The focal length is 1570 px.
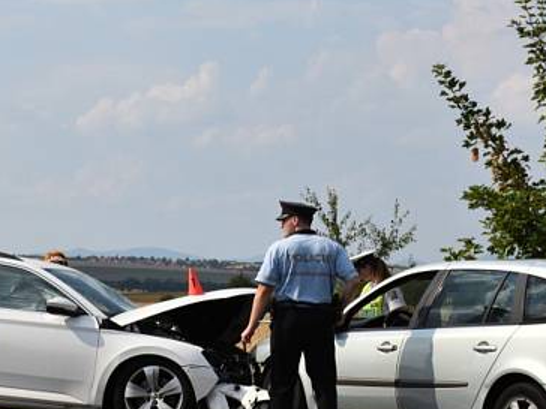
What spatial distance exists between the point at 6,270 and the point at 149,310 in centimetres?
139

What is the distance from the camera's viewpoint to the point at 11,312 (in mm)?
13505

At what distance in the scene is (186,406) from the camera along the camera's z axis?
1313 cm

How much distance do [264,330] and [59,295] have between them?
773 inches

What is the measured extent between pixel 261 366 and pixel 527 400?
3337 mm

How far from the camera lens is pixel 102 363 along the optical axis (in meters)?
13.2

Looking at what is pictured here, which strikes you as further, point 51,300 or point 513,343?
point 51,300

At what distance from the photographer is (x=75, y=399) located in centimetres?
1326

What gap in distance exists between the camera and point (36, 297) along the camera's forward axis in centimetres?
1362

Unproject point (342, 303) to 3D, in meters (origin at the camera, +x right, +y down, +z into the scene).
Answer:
(0.52, 0.74, 11.83)

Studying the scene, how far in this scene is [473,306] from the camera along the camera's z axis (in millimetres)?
11276

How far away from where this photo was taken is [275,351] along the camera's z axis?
37.6 feet

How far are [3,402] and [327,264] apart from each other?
3.52 meters

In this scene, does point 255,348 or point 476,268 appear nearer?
point 476,268

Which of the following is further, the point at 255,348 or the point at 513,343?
the point at 255,348

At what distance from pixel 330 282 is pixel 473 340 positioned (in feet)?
3.84

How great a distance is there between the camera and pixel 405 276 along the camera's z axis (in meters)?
12.2

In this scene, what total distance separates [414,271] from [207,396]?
2.25m

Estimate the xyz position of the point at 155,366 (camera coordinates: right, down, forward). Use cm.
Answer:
(-100, 137, 1323)

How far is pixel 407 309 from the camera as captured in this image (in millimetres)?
12051

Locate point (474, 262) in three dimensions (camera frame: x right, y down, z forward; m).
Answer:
(1.46, 0.42, 11.43)
